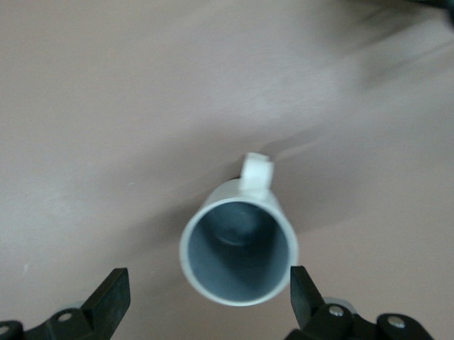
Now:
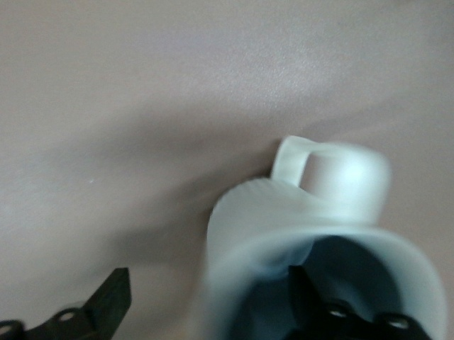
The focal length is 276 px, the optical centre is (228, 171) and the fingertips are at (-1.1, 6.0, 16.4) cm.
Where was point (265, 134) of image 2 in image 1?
[237, 152]
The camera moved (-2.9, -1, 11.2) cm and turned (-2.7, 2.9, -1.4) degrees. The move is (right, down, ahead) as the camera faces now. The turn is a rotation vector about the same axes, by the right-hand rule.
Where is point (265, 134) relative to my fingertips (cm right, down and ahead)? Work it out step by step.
Same point in image 1: (237, 152)
Lens distortion: small
Corrected for the turn = (237, 152) rotated by (2.7, -2.9, 1.4) degrees = (224, 139)
Parallax in x = 224 - 265 = -41 px
Pixels from centre = 224 - 228 = -4 px
Depth = (focal length * move right - pixels from centre * move ahead) / parallax = (276 * (-2.9) - (-4) * 11.2) / (-41) = (-800.4 - (-44.8)) / (-41) = -755.6 / (-41) = 18.4 cm
Right of the camera = (x - centre x) * depth / focal length = (265 - 228) * 18.4 / 276 = 2.5 cm
Down from the camera = (y - centre y) * depth / focal length = (134 - 171) * 18.4 / 276 = -2.5 cm
Offset = (right, down, depth) - fingertips = (2.5, -2.5, 18.4) - (-1.1, 6.0, 16.4) = (3.6, -8.5, 2.0) cm
Between the fingers? no
